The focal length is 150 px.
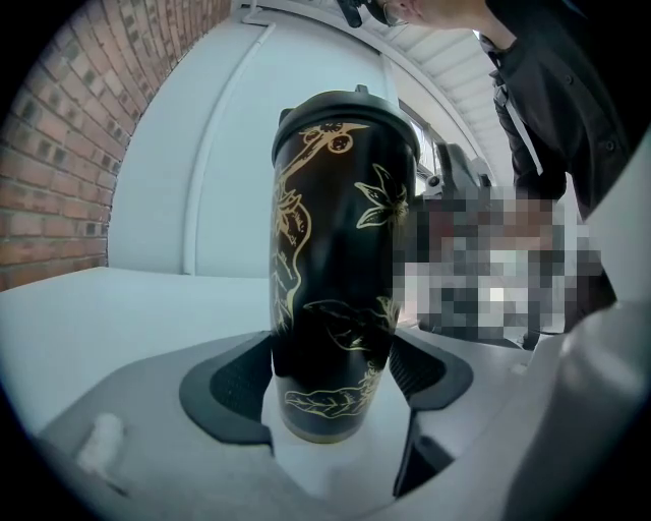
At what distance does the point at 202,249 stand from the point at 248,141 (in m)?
0.441

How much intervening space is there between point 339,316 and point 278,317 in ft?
0.124

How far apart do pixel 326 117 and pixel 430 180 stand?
0.189 metres

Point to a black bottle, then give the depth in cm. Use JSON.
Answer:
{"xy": [341, 275], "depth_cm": 7.1}

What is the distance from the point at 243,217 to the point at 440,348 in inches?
23.77

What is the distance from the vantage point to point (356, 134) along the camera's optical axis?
2.53 inches

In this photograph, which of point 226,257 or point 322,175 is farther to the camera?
point 226,257

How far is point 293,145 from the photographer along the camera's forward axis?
0.073 m

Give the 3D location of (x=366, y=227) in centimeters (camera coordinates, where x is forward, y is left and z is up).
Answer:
(7.0, -1.8, 1.3)

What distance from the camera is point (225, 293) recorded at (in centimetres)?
39.9

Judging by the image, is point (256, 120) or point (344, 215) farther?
point (256, 120)

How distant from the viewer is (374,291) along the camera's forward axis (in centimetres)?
7.4

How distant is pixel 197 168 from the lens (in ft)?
1.316

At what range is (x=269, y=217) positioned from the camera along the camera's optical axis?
545 mm

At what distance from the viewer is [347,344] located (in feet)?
0.242

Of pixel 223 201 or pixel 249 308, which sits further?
pixel 223 201

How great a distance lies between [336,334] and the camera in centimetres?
7.3

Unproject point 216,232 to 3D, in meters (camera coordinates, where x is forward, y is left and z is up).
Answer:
(0.470, 0.395, 0.078)
